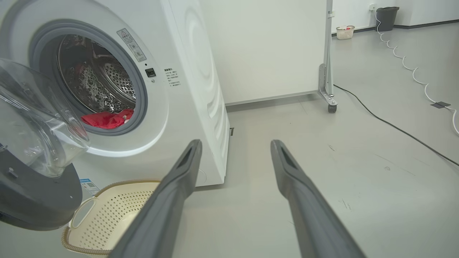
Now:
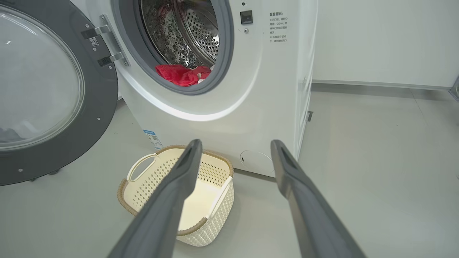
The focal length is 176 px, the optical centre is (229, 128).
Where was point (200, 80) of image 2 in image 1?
[126, 120]
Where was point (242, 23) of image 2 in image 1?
[148, 76]
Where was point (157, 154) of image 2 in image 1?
[96, 196]
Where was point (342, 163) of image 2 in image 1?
[258, 160]
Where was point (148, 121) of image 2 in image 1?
[81, 169]
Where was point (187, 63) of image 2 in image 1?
[112, 109]
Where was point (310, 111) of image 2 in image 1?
[231, 128]
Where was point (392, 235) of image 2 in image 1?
hidden
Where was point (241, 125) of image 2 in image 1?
[168, 149]
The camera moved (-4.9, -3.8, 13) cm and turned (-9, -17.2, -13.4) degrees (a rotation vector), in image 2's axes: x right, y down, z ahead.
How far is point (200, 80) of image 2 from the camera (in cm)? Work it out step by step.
In image 1: (126, 120)
Lens distortion: small
With the camera's turn undone = (126, 120) rotated by (9, 17.2, 13.4) degrees = (193, 78)
Shift in x = 193 - 200 = -7 px, too small to triangulate
Depth ≈ 44.9 cm
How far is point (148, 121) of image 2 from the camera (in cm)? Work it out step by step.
In image 1: (81, 169)
Lens distortion: small
With the camera's turn undone = (81, 169) rotated by (9, 17.2, 13.4) degrees = (154, 113)
Shift in y = 113 - 121 = -8 px, too small to triangulate
Depth ≈ 59.8 cm
